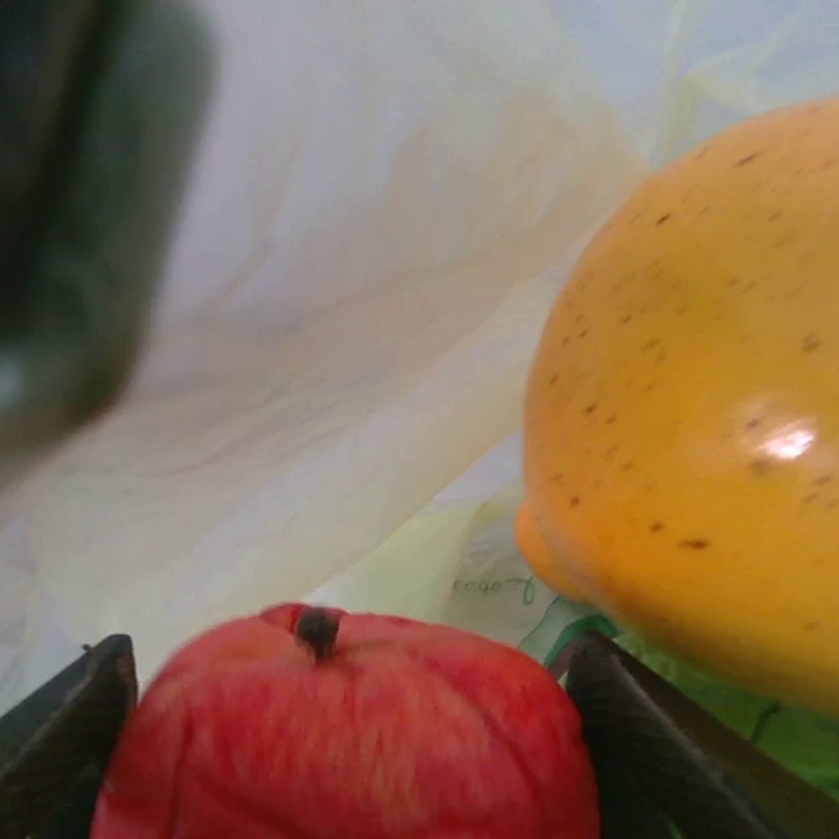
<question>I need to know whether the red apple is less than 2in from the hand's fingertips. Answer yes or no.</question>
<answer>yes</answer>
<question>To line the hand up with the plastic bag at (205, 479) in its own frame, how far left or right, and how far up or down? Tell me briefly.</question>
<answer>Move 2.8in left and 4.0in down.</answer>
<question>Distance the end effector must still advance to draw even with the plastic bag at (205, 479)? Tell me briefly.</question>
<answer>8.7in or so.</answer>
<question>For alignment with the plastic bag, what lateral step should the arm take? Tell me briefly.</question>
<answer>Looks like 2.8in left.</answer>
